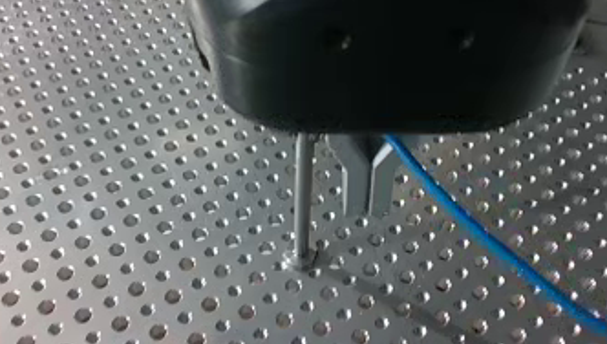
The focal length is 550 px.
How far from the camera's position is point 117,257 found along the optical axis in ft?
1.021

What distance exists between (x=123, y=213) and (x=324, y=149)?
5.12 inches

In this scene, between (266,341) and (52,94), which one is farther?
(52,94)

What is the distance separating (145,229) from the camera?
1.058ft

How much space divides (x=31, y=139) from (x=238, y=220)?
0.147 m

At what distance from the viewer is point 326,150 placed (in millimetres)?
364

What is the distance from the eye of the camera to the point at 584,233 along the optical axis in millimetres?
327

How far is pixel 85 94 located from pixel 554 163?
32.1 cm

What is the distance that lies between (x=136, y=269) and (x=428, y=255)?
6.41 inches

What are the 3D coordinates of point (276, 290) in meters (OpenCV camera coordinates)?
(-0.014, 0.064, 0.300)

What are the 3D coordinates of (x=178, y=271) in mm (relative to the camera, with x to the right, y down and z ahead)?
(-68, 54, 306)

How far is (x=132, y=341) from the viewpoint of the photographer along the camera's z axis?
0.283 m

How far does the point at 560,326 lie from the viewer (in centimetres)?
29.0

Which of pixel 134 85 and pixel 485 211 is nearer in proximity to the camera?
pixel 485 211

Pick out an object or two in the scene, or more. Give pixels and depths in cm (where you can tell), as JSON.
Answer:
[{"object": "cable", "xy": [501, 251]}, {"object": "table", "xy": [68, 213], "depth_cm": 32.8}, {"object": "post", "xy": [302, 200], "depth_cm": 26.8}]

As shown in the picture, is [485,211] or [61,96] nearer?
[485,211]

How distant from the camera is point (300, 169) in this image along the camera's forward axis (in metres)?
0.250

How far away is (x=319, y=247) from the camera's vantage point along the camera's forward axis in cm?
31.8
